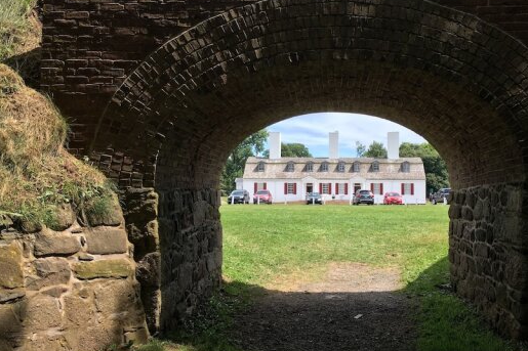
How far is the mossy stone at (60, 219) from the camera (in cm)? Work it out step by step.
Edge pixels: (62, 205), (62, 231)
Actual span ≈ 25.0 cm
Span in pixels = 231 - 205 = 26 px
Focal length ≈ 510 px
Distance = focal length × actual span / span in pixels = 510 × 25.0 / 26 = 490.4 cm
